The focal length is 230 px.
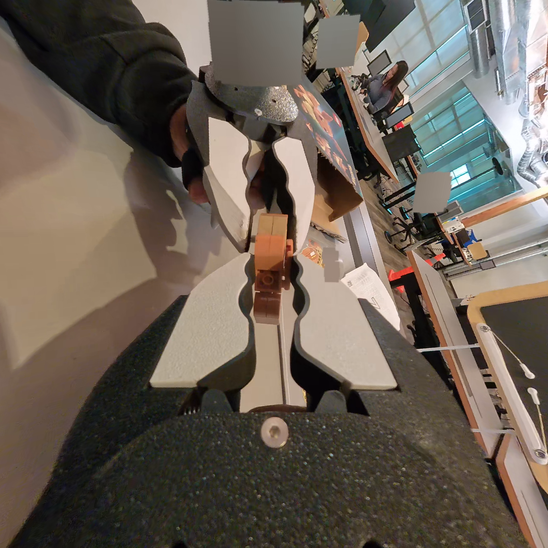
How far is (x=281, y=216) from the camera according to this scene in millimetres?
138

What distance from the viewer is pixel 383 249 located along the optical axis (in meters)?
3.676

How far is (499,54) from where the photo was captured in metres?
4.231

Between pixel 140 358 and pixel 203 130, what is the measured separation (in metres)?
0.140

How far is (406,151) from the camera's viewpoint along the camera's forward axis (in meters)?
2.921

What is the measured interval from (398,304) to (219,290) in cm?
367.2

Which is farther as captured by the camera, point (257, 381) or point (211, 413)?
point (257, 381)

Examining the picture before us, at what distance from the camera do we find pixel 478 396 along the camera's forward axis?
146.9 cm

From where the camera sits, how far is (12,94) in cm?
17.9

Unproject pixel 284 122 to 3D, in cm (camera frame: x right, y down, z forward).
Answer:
(0.8, -11.6, 17.6)

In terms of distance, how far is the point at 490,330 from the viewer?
1.410 feet

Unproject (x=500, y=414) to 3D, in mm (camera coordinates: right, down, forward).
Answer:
(2511, 1560, 2546)

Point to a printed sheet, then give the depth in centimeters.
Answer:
(370, 290), 48.5 centimeters

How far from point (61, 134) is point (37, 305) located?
148 mm

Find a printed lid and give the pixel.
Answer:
(332, 166)

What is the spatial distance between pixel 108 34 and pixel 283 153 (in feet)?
0.590

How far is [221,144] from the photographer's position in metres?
0.148

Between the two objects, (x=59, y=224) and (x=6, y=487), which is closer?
(x=6, y=487)

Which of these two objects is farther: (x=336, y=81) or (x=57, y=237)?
(x=336, y=81)
